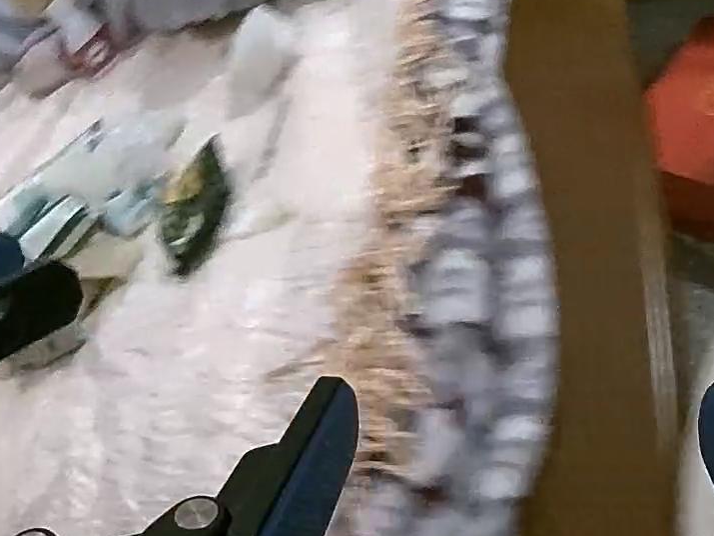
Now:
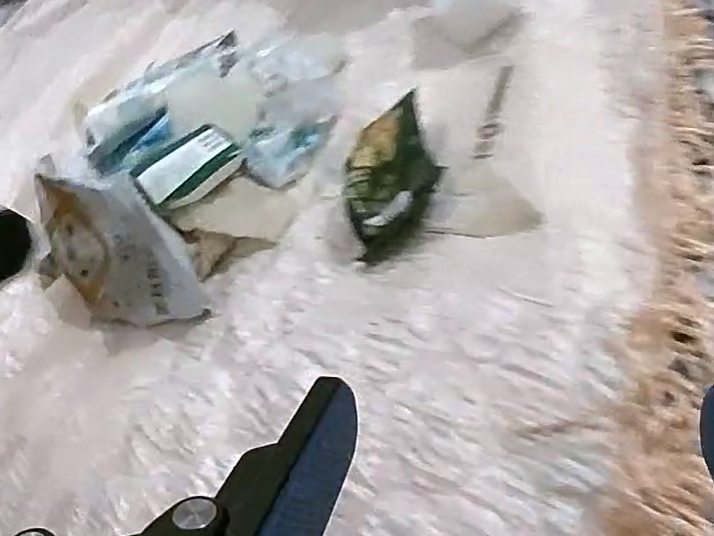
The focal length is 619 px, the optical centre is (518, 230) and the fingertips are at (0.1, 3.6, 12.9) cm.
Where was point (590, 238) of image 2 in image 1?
[325, 220]
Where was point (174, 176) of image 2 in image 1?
[43, 238]
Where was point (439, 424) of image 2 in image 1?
[221, 383]
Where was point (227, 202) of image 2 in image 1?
[88, 253]
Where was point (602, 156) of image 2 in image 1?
[342, 154]
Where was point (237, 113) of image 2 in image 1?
[97, 183]
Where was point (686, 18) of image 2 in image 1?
[415, 23]
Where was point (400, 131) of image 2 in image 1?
[205, 170]
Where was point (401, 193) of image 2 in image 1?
[197, 216]
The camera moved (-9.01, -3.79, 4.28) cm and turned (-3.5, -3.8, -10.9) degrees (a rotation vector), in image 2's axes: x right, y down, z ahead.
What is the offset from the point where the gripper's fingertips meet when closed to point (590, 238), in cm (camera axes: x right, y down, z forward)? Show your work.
In image 1: (325, 220)
Lens distortion: small
With the camera's turn undone = (325, 220) rotated by (3.5, 3.8, 10.9) degrees = (377, 151)
Parallax in x = 377 - 590 = -213 px
Pixels from centre = 377 - 518 = -141 px
Depth = (focal length * move right - pixels from centre * move ahead) / parallax = (619 * (-9.01) - (-141) * 4.28) / (-213) = (-5577.19 - (-603.48)) / (-213) = -4973.71 / (-213) = 23.4 cm
Right of the camera = (x - centre x) * depth / focal length = (590 - 518) * 23.4 / 619 = 2.7 cm
Down from the camera = (y - centre y) * depth / focal length = (238 - 230) * 23.4 / 619 = 0.3 cm
From the fingertips = (right, down, depth) - fingertips = (2.7, 0.3, 23.4) - (0.1, 3.6, 12.9) = (2.6, -3.3, 10.5) cm
Between the fingers? no
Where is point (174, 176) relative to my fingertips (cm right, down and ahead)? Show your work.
In image 1: (43, 238)
Lens distortion: too large to triangulate
Depth ~ 24.6 cm
Right of the camera ~ -15.5 cm
Down from the camera ~ -2.4 cm
From the fingertips = (right, down, depth) - fingertips = (-15.5, -2.4, 24.6) - (0.1, 3.6, 12.9) = (-15.6, -6.0, 11.7) cm
Between the fingers? no
